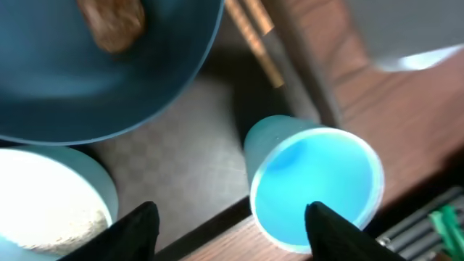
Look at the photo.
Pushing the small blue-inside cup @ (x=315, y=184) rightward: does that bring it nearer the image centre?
no
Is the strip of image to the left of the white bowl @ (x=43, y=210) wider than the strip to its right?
no
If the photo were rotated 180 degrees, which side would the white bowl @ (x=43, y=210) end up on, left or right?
right
